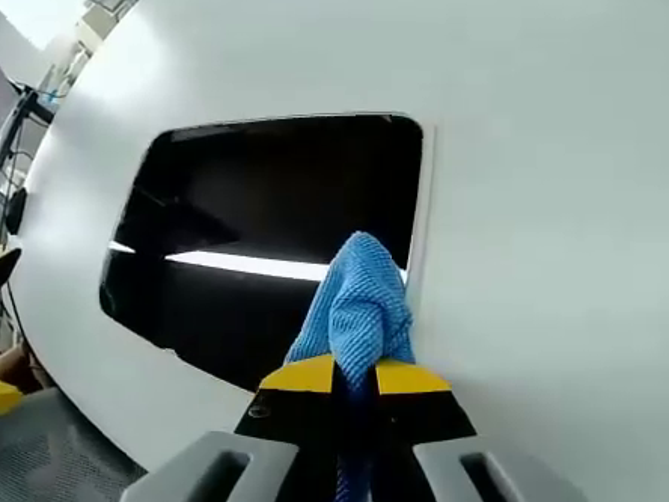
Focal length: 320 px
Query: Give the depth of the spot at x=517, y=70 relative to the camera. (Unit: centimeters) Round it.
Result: 15 centimeters
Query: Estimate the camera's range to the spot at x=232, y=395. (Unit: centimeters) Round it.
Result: 15 centimeters
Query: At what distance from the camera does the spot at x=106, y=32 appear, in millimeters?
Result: 2301 millimeters
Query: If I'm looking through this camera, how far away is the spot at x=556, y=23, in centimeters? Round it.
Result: 15 centimeters
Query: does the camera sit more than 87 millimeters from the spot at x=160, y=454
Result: yes
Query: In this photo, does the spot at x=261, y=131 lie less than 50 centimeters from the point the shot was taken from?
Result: yes
